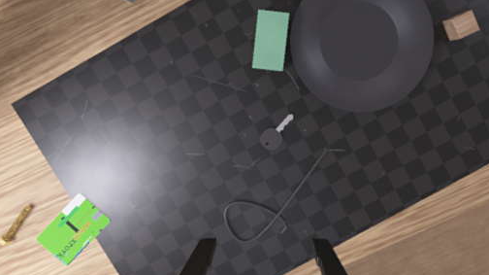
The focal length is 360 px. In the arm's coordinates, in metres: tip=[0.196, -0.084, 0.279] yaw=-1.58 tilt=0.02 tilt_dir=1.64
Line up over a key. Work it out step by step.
Key: at (274, 135)
Where the gripper would land: (269, 135)
Error right in the image ≈ 0.005 m
Error up in the image ≈ 0.000 m
Image right, in the arm's axes = (cos(yaw), sin(yaw)) = (cos(-1.58), sin(-1.58)) = (-0.009, -1.000)
Image up, in the arm's axes = (-sin(yaw), cos(yaw)) = (1.000, -0.009)
Move = error right * image right + error up * image up = 0.005 * (-0.009, -1.000) + 0.000 * (1.000, -0.009) = (0.000, -0.005) m
New position = tip + move = (0.196, -0.084) + (0.000, -0.005) = (0.196, -0.089) m
Length of the move = sqrt(0.000^2 + (-0.005)^2) = 0.005 m
Lined up to begin with (within 0.02 m)? 0.005 < 0.02, so yes
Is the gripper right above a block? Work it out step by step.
Block: at (270, 40)
Where the gripper would land: (269, 135)
Error right in the image ≈ -0.001 m
Error up in the image ≈ 0.116 m
Image right, in the arm's axes = (cos(yaw), sin(yaw)) = (cos(-1.58), sin(-1.58)) = (-0.009, -1.000)
Image up, in the arm's axes = (-sin(yaw), cos(yaw)) = (1.000, -0.009)
Move = error right * image right + error up * image up = -0.001 * (-0.009, -1.000) + 0.116 * (1.000, -0.009) = (0.116, 0.000) m
New position = tip + move = (0.196, -0.084) + (0.116, 0.000) = (0.312, -0.084) m
Length of the move = sqrt(0.116^2 + 0.000^2) = 0.116 m
Lined up (within 0.02 m)? 0.116 >= 0.02, so no
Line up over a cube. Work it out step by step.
Cube: at (461, 25)
Where the gripper would land: (269, 135)
Error right in the image ≈ 0.222 m
Error up in the image ≈ 0.138 m
Image right, in the arm's axes = (cos(yaw), sin(yaw)) = (cos(-1.58), sin(-1.58)) = (-0.009, -1.000)
Image up, in the arm's axes = (-sin(yaw), cos(yaw)) = (1.000, -0.009)
Move = error right * image right + error up * image up = 0.222 * (-0.009, -1.000) + 0.138 * (1.000, -0.009) = (0.136, -0.223) m
New position = tip + move = (0.196, -0.084) + (0.136, -0.223) = (0.332, -0.307) m
Length of the move = sqrt(0.136^2 + (-0.223)^2) = 0.261 m
Lined up to begin with (within 0.02 m)? 0.261 >= 0.02, so no
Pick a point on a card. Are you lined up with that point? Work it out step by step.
Card: at (73, 229)
Where the gripper would land: (269, 135)
Error right in the image ≈ -0.252 m
Error up in the image ≈ -0.128 m
Image right, in the arm's axes = (cos(yaw), sin(yaw)) = (cos(-1.58), sin(-1.58)) = (-0.009, -1.000)
Image up, in the arm's axes = (-sin(yaw), cos(yaw)) = (1.000, -0.009)
Move = error right * image right + error up * image up = -0.252 * (-0.009, -1.000) + (-0.128) * (1.000, -0.009) = (-0.126, 0.253) m
New position = tip + move = (0.196, -0.084) + (-0.126, 0.253) = (0.070, 0.169) m
Length of the move = sqrt((-0.126)^2 + 0.253^2) = 0.283 m
Lined up (within 0.02 m)? 0.283 >= 0.02, so no
